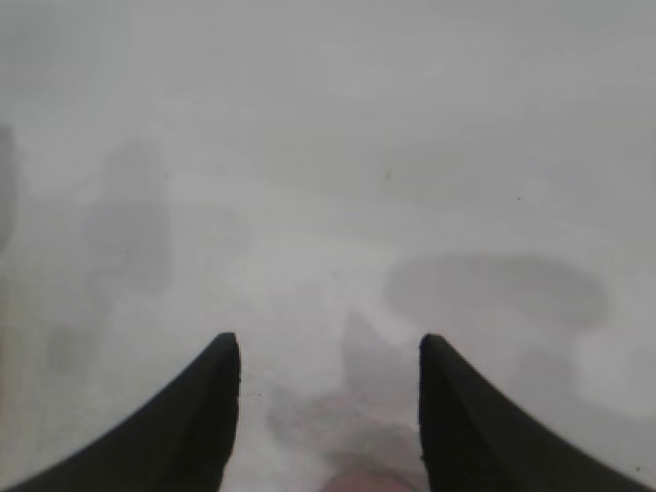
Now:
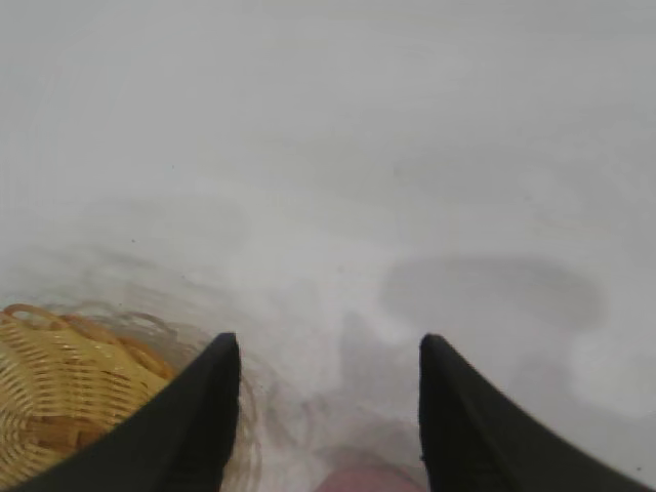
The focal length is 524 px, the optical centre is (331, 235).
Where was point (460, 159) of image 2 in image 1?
[458, 161]
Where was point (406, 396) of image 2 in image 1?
[405, 400]
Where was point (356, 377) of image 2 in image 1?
[354, 382]
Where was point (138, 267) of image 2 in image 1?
[138, 271]
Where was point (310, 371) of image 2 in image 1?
[308, 375]
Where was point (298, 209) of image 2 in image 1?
[296, 213]
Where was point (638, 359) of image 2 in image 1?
[639, 362]
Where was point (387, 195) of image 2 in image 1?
[385, 198]
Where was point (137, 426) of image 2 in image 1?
on the gripper
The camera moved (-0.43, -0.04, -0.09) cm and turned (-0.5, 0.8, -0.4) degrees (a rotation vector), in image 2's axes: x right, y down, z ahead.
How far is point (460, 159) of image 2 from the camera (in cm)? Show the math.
In image 1: (458, 161)
Lens distortion: small
Corrected for the turn = (458, 161) rotated by (0.5, -0.8, 0.4) degrees = (451, 157)
Parallax in x = 451 − 460 = -9 px, too small to triangulate
Depth by eye ≈ 23.3 cm
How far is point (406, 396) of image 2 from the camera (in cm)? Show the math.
In image 1: (405, 400)
Lens distortion: small
Corrected for the turn = (405, 400) rotated by (0.5, -0.8, 0.4) degrees = (396, 395)
Parallax in x = 396 − 406 = -10 px
Pixels from centre = 396 − 331 = 65 px
Depth = (focal length × move right − pixels from centre × move ahead) / parallax = (524 × (-0.43) − 65 × (-0.09)) / (-10) = (-225.32 − (-5.85)) / (-10) = -219.47 / (-10) = 21.9 cm
